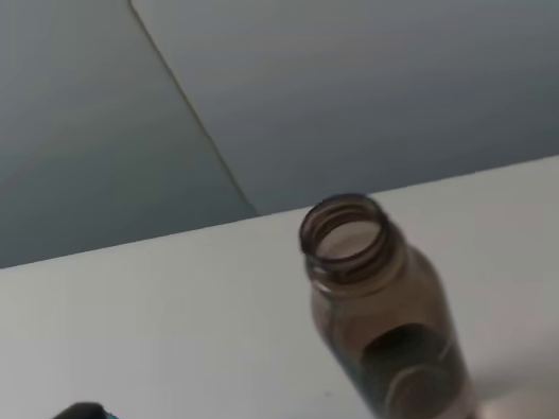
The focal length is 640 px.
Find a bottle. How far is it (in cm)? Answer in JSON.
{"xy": [380, 313], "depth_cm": 28.7}
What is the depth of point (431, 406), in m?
0.34
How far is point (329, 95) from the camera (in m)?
0.67
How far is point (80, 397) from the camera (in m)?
0.52
